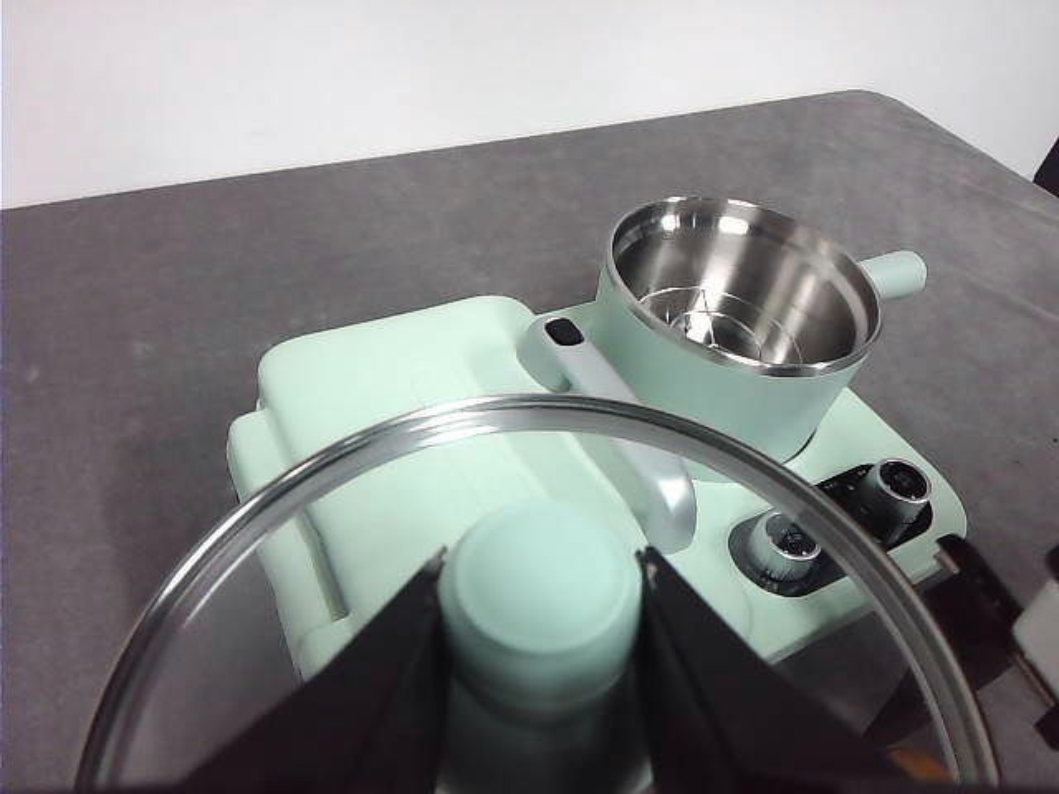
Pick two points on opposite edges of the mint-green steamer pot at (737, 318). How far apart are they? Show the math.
True span ≈ 14.5 cm
Edges: (599, 281), (863, 361)
Apparent span = √((863 − 599)² + (361 − 281)²) = 276 px
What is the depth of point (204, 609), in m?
0.15
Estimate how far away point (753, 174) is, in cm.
80.6
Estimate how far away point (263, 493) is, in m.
0.16
